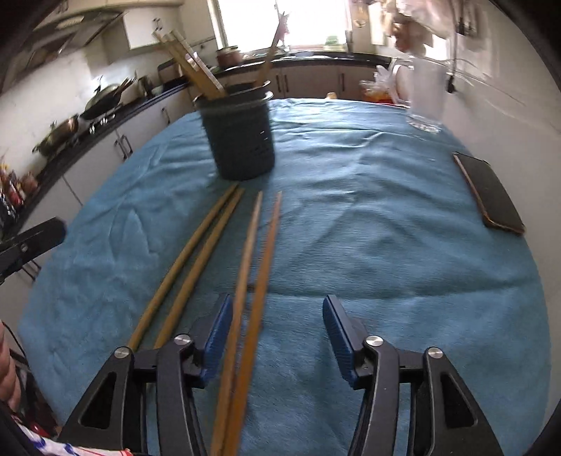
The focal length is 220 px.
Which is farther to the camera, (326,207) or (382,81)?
(382,81)

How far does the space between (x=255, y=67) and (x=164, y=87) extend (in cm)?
78.0

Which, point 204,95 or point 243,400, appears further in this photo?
point 204,95

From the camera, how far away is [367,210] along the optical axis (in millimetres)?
184

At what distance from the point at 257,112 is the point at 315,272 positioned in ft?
0.524

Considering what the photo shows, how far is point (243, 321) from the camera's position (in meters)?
0.134

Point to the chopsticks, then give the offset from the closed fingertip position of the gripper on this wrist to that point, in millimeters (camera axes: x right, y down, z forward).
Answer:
[269, 247], offset (-6, -33, 41)

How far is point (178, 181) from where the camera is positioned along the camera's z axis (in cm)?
26.2

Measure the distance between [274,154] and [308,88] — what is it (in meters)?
1.279

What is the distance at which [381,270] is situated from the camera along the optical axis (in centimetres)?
14.4

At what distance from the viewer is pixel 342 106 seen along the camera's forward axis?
0.396 metres

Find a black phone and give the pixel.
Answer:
[491, 191]

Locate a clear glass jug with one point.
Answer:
[426,95]

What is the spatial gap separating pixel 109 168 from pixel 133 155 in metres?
0.700

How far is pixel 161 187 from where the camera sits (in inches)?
10.24

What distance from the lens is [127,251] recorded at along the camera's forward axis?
7.56 inches

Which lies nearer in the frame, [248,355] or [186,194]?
[248,355]

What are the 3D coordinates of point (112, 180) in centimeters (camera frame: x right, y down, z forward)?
(-33.1, -12.6, 32.7)

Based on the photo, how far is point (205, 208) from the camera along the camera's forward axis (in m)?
0.215

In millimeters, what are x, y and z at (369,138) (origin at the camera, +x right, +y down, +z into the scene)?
(141, -157, 276)
